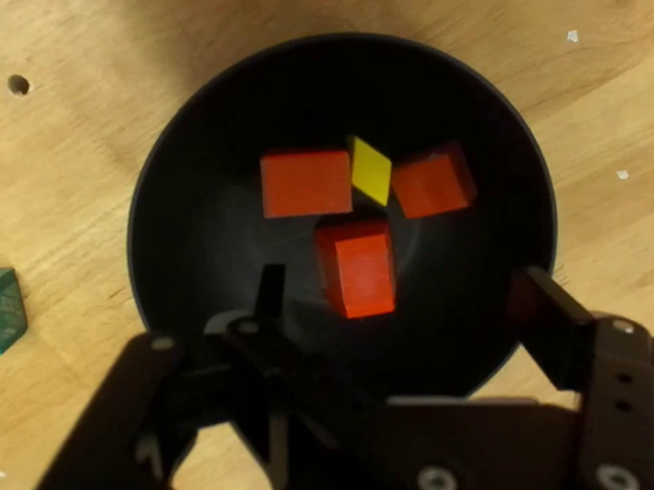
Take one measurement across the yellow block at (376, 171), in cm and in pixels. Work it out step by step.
Actual size: about 1.7 cm
Opposite edges: (352, 171), (390, 171)
Size in the image = 390 - 352 = 38 px
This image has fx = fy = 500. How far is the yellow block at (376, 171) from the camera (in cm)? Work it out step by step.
Distance from the camera = focal length * actual size / size in the image = 500 * 1.7 / 38 = 22.4 cm
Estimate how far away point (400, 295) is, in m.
0.269
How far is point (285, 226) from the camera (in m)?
0.258
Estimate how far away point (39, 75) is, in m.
0.233
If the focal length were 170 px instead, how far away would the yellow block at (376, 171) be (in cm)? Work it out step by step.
Distance from the camera = focal length * actual size / size in the image = 170 * 1.7 / 38 = 7.6 cm
